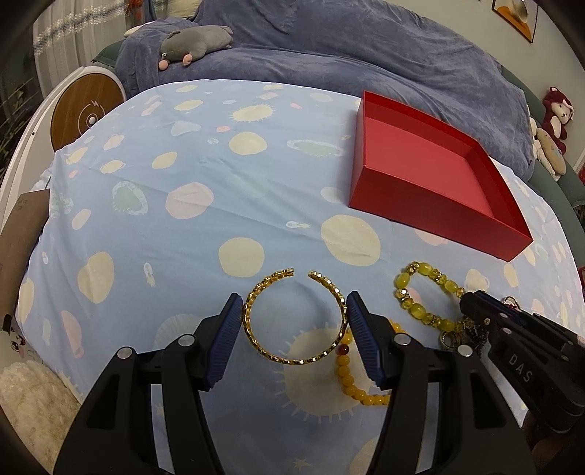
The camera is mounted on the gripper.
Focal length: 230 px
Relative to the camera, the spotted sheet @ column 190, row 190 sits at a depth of 19.9 cm.
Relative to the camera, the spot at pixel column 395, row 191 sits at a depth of 17.3 cm.
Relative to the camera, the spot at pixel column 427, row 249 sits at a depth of 18.6 cm.
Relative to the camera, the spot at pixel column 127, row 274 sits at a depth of 14.3 cm.
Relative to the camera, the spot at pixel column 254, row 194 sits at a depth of 20.2 cm.
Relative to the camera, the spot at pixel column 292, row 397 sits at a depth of 11.2 cm.
